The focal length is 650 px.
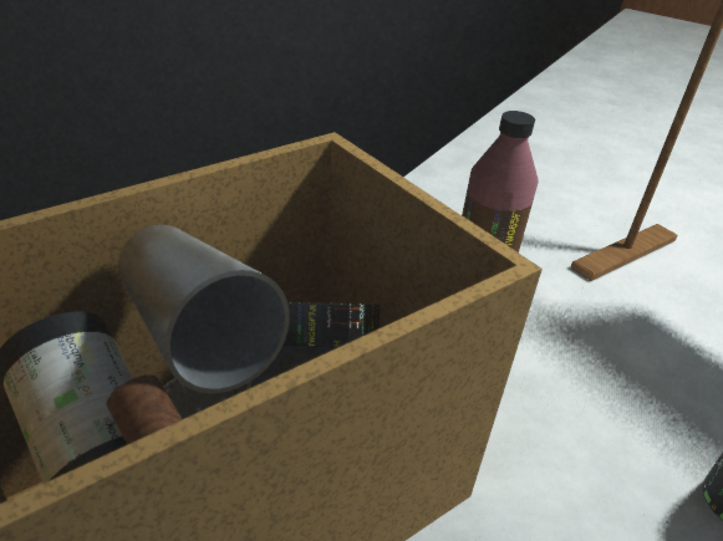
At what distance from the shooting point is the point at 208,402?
0.441 metres

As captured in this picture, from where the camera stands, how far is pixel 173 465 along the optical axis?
26.1cm

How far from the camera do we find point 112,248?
1.355 ft

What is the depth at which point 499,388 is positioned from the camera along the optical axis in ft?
1.394

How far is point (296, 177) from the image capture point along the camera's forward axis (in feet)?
1.572

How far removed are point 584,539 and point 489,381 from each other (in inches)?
6.71

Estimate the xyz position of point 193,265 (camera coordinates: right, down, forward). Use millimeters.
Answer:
(-88, -3, 342)

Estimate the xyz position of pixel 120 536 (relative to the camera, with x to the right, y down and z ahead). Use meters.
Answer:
(-0.100, 0.111, 0.264)

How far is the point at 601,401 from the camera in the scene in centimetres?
59.6

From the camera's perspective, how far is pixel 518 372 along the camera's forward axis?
617 mm

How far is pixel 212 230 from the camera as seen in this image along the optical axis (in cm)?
45.6

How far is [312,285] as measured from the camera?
0.553m

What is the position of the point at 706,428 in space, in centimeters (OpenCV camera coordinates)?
(30.2, 13.9, 57.9)
